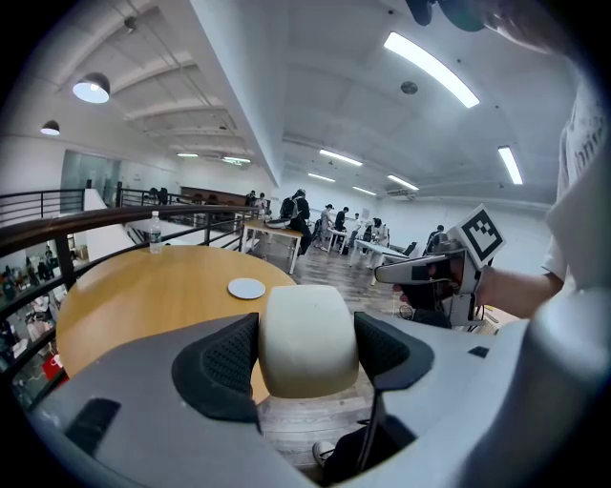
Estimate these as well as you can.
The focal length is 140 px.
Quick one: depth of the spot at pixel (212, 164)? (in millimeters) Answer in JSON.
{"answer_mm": 5847}
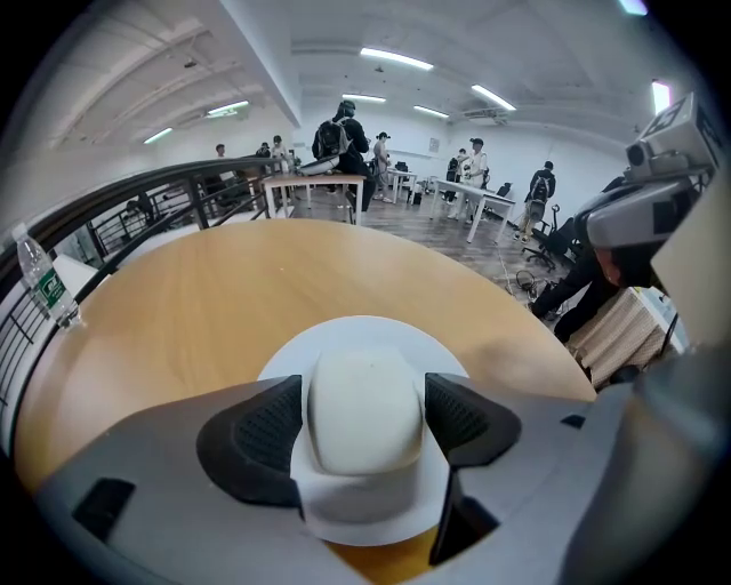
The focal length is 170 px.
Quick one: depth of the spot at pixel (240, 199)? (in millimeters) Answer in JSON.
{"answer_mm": 3001}
